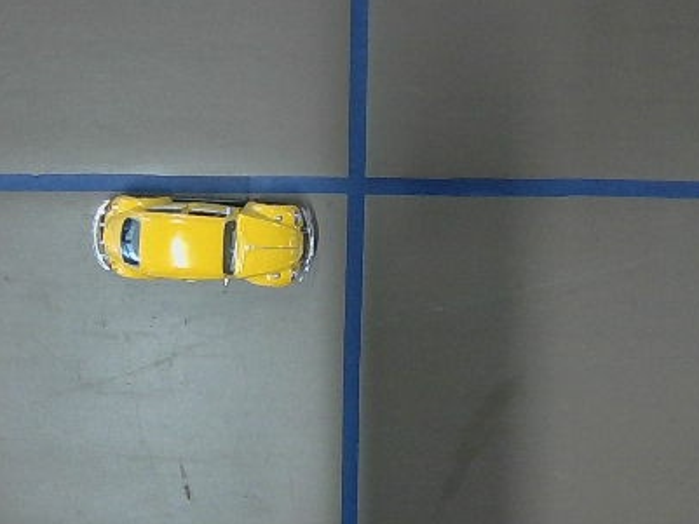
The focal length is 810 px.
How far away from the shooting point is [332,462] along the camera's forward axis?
50.5cm

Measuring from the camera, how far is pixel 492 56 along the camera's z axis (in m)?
0.47

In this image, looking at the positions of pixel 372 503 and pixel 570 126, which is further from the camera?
pixel 372 503

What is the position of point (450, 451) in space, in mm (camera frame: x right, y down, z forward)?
(63, 119, 508)

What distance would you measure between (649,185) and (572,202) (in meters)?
0.05

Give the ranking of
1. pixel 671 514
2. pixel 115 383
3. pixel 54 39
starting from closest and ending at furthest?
1. pixel 54 39
2. pixel 115 383
3. pixel 671 514

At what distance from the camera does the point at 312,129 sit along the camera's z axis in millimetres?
471

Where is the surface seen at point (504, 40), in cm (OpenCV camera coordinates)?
(8.8, -12.6, 46.7)

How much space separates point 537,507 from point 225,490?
198 millimetres

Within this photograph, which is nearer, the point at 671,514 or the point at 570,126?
the point at 570,126

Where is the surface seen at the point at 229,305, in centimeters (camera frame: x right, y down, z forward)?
(-7.3, 2.6, 48.6)

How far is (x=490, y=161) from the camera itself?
479 millimetres

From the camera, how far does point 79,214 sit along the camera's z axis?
0.47m

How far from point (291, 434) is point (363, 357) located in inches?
2.61

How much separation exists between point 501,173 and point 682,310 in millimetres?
140

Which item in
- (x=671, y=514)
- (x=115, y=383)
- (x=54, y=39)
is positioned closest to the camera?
(x=54, y=39)

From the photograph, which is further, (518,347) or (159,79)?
(518,347)

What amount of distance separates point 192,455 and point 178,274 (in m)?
0.13

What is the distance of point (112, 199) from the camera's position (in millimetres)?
471

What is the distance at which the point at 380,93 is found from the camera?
469 millimetres

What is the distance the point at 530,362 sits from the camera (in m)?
0.50

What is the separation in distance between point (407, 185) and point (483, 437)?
0.542 feet

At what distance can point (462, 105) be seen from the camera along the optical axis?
1.550 ft
